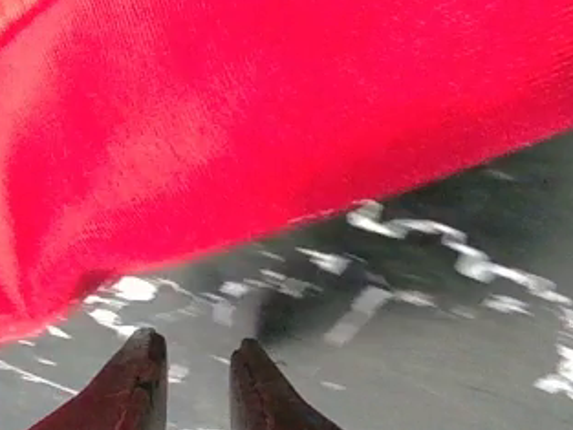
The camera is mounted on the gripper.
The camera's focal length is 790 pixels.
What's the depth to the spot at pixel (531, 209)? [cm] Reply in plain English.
Its depth is about 11.7 cm.

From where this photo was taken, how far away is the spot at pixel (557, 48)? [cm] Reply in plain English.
The camera is 9.4 cm from the spot at pixel (557, 48).

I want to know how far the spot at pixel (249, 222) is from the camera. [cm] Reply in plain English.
Roughly 11.6 cm.

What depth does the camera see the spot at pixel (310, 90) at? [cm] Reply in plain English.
About 10.2 cm from the camera.

